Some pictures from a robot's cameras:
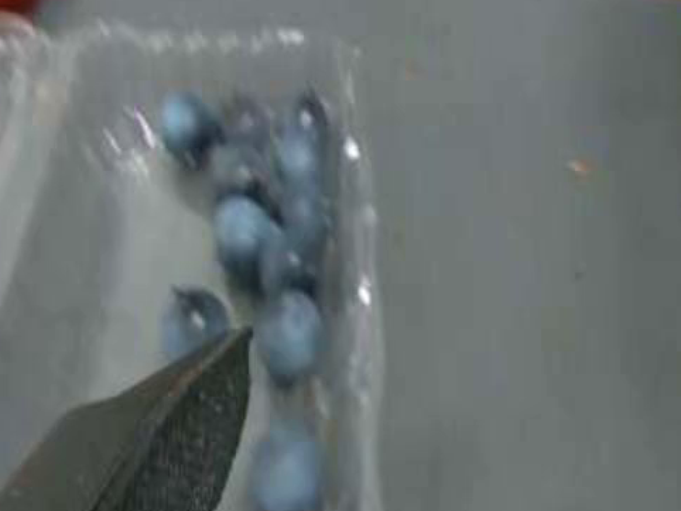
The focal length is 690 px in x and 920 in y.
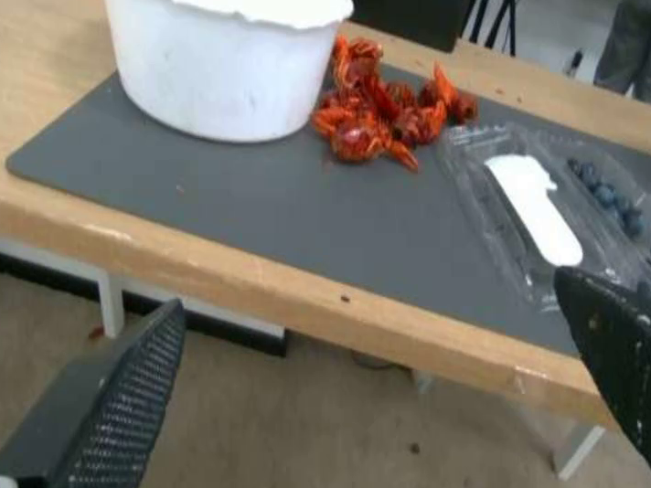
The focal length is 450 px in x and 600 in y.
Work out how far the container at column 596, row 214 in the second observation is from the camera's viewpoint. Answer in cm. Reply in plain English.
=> The distance between the camera and the container at column 596, row 214 in the second observation comes out to 42.1 centimeters.
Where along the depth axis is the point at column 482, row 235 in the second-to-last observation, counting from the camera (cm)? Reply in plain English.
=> The distance from the camera to the point at column 482, row 235 in the second-to-last observation is 24.6 centimeters.
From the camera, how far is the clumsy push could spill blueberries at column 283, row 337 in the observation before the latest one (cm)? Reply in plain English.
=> The range from the camera to the clumsy push could spill blueberries at column 283, row 337 in the observation before the latest one is 20.4 centimeters.
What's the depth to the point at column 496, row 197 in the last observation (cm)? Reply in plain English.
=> In camera coordinates, the point at column 496, row 197 in the last observation has a depth of 39.2 centimeters.
